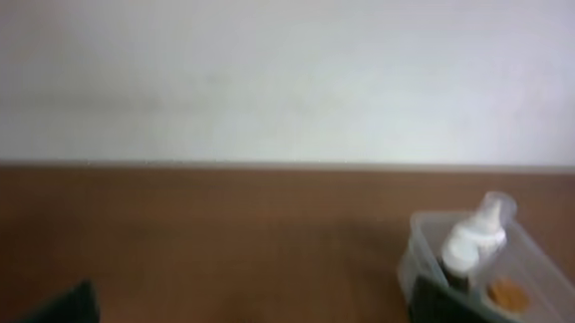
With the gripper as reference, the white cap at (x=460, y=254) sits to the right.
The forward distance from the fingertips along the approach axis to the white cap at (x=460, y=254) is 0.195 meters.
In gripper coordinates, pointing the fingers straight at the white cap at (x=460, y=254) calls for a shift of 0.212 meters right and 0.144 meters down.
